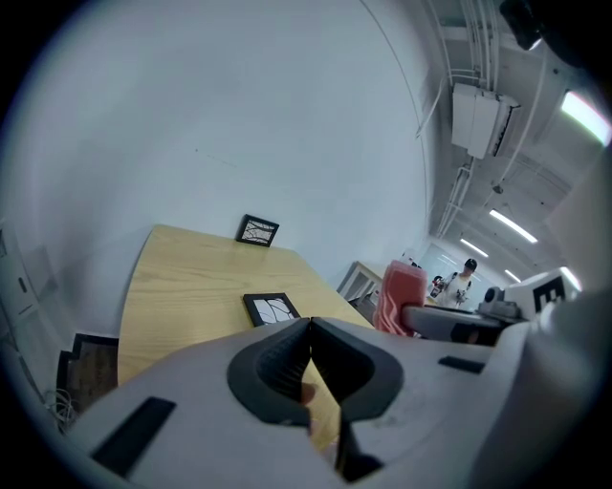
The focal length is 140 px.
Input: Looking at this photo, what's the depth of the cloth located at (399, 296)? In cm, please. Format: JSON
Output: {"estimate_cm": 13.7}
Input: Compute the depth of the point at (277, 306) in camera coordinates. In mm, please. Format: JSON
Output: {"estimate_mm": 309}
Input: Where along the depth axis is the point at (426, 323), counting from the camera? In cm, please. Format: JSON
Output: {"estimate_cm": 10.5}
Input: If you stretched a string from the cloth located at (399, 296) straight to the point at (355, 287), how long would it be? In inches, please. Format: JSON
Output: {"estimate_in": 61.2}
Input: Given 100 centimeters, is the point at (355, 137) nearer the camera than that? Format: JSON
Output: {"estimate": true}
